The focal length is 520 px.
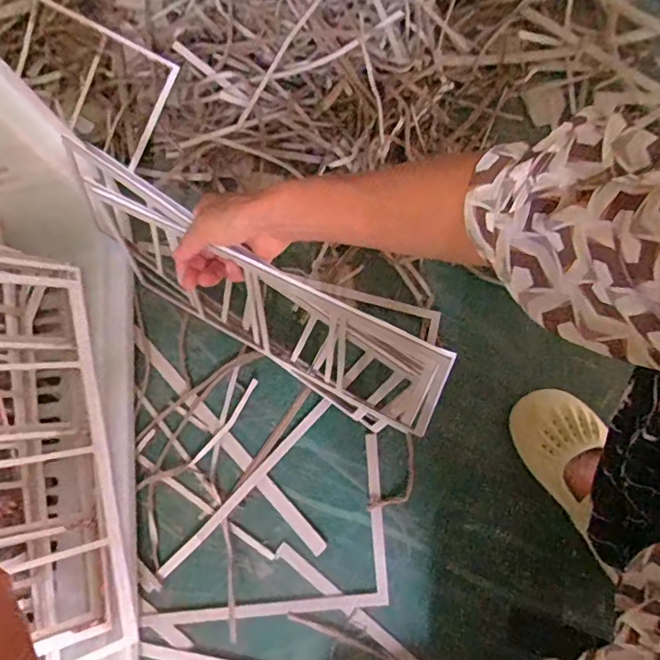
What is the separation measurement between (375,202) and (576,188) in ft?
0.43

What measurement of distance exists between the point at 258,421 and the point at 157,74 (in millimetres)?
470

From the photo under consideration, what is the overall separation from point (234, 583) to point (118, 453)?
7.50 inches

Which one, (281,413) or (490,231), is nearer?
(490,231)

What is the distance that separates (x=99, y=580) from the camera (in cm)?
51.5

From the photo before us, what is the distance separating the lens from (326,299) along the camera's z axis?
0.45 metres

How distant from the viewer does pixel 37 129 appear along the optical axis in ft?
1.66

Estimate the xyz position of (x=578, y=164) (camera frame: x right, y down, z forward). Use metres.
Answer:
(0.130, -0.086, 0.271)

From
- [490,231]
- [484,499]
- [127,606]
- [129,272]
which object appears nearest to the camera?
[490,231]

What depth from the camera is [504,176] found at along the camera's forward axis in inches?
11.49

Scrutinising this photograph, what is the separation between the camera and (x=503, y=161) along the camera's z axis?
30.0 centimetres

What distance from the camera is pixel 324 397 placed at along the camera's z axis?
60.5 cm

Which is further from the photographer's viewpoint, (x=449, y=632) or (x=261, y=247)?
(x=449, y=632)

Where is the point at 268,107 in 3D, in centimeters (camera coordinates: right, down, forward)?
(-8.0, -29.2, 68.3)

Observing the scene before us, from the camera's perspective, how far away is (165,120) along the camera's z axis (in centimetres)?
68.8

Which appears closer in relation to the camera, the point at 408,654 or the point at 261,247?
the point at 261,247

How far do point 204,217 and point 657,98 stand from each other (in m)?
0.69

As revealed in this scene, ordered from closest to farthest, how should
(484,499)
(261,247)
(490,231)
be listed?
(490,231)
(261,247)
(484,499)

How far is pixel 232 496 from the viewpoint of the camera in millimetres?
579

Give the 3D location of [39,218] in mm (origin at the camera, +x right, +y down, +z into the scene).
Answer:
(-354, -135, 638)

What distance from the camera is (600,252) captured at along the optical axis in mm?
253

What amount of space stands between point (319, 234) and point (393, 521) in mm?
338
